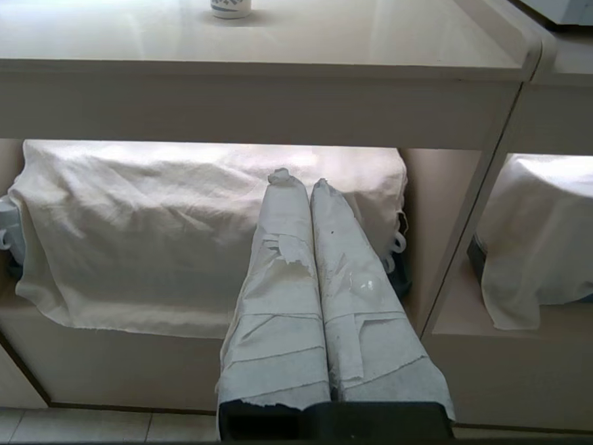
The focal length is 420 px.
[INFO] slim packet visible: No.
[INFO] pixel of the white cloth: (205, 229)
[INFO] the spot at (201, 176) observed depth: 79 centimeters.
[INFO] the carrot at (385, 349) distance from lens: No carrot in this image.
